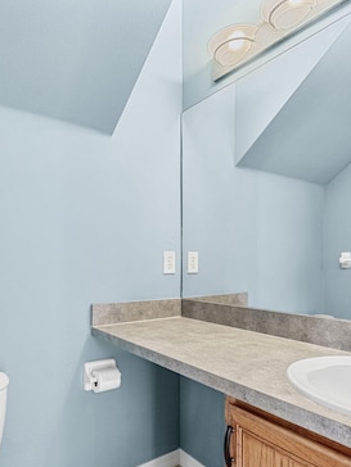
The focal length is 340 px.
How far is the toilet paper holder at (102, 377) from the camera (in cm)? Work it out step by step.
Edge pixels: (83, 375), (121, 375)
True size ≈ 17.9 cm
Apparent size = 121 - 83 = 38 px
Distance from the camera = focal length * true size / apparent size = 340 * 17.9 / 38 = 160.2 cm
